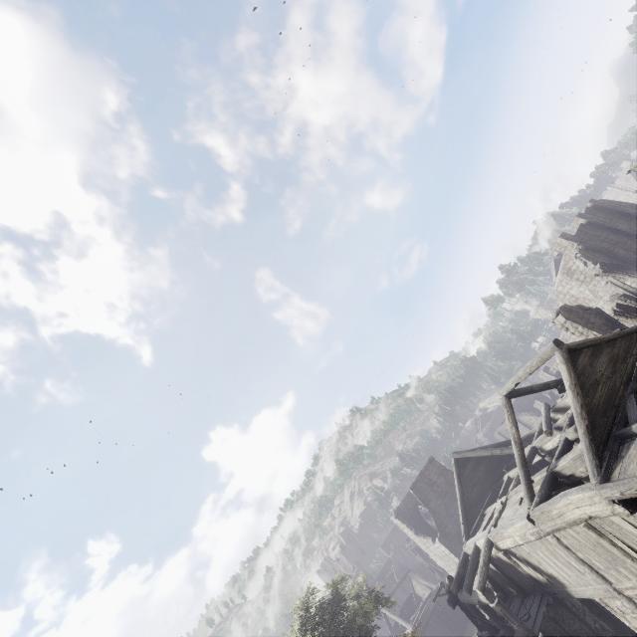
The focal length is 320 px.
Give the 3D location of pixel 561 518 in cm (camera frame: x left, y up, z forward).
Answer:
(-876, -719, 1147)

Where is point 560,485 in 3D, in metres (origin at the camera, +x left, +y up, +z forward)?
(-10.73, -7.38, 14.10)

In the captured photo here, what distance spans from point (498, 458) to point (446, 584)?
8.98 meters

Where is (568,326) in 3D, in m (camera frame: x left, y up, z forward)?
(-14.12, -0.48, 17.97)

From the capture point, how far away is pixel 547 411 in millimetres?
20000

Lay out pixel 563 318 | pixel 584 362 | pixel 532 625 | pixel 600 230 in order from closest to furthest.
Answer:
pixel 584 362 → pixel 532 625 → pixel 563 318 → pixel 600 230

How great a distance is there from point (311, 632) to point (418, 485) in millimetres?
15142

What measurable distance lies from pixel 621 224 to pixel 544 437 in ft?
79.8

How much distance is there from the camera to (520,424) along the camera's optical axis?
42.2m

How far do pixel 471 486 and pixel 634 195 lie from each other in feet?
261

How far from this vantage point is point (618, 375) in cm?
1218

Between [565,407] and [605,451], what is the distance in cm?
1080

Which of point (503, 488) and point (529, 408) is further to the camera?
point (529, 408)

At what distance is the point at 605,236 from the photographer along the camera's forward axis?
28.9m

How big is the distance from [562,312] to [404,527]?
25.8 meters

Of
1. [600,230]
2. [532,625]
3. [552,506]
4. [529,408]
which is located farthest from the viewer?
[529,408]

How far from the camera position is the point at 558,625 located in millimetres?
15961

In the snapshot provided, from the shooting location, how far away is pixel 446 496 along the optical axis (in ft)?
97.9

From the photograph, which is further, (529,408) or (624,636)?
(529,408)

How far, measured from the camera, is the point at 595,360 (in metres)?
12.6

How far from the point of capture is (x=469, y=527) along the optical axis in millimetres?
20750

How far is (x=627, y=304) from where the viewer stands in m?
21.0

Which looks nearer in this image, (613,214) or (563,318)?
(563,318)
